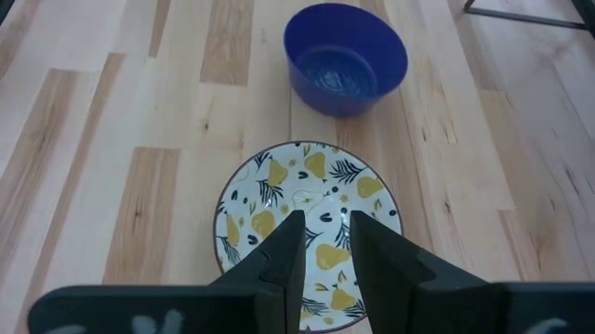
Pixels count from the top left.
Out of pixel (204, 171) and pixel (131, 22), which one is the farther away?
pixel (131, 22)
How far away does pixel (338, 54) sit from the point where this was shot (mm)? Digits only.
333
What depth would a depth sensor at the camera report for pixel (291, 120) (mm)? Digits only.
292
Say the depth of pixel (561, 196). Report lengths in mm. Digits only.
307
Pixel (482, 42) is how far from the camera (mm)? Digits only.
394
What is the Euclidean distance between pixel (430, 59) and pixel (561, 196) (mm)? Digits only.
203
